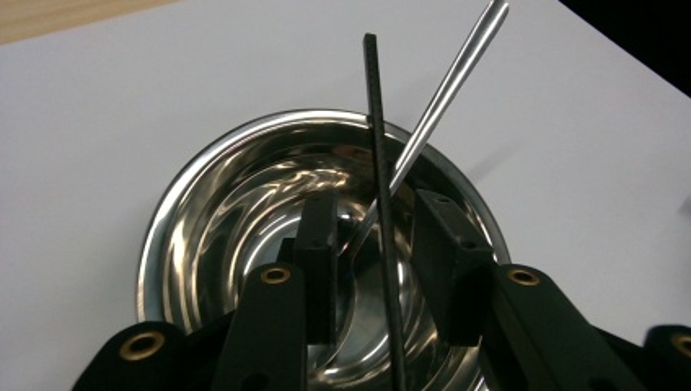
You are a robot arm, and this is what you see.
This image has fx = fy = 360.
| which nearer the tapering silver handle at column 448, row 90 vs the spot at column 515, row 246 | The tapering silver handle at column 448, row 90. |
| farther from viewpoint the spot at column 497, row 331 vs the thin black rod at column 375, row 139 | The thin black rod at column 375, row 139. |
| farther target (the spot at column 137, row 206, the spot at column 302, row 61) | The spot at column 302, row 61. |
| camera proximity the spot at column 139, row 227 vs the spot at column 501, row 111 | The spot at column 139, row 227. |
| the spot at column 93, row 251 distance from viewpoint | 160 millimetres. |
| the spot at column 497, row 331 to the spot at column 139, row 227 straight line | 164 millimetres. |
